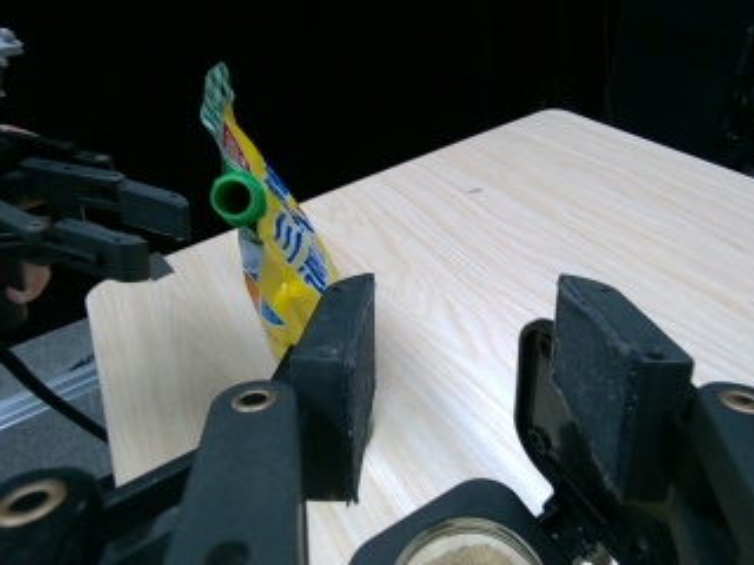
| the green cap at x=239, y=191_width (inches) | 0.8 |
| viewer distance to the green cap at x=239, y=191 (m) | 0.201 |
